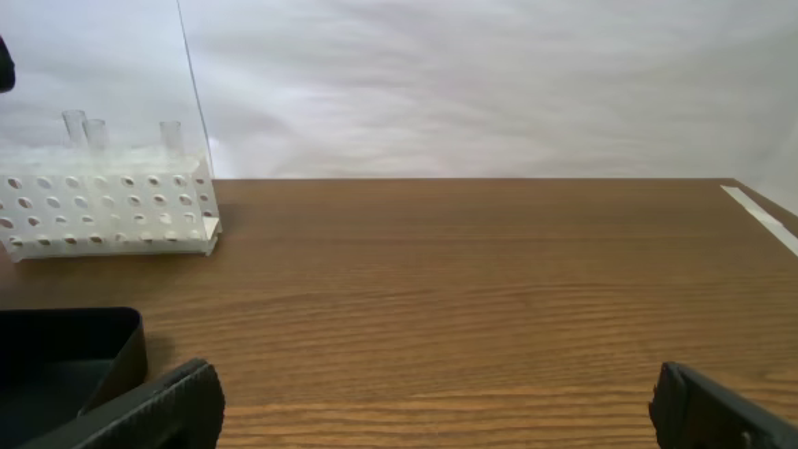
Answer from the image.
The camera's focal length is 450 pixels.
Sliding the tray at pixel 62,349 over to the rack at pixel 110,208 would move it in the image in this vertical direction: up.
The tray at pixel 62,349 is out of line with the gripper, and to fix that it must be moved in the image to the right.
From the camera's view, the rack at pixel 110,208 is located, with respect to the hand, on the left.
